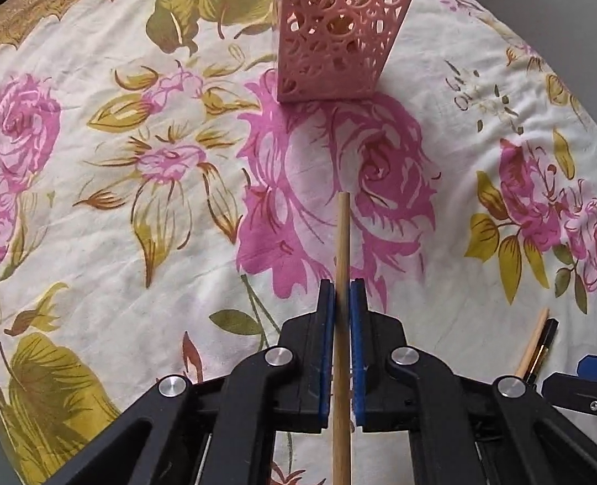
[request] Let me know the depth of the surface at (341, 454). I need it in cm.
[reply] 11.6
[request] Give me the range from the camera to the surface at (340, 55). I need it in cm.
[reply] 17.7
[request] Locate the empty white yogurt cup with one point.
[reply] empty white yogurt cup not found
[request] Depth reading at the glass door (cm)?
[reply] glass door not found
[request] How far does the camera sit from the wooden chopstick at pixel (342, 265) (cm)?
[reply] 13.0
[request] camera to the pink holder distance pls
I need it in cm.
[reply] 16.4
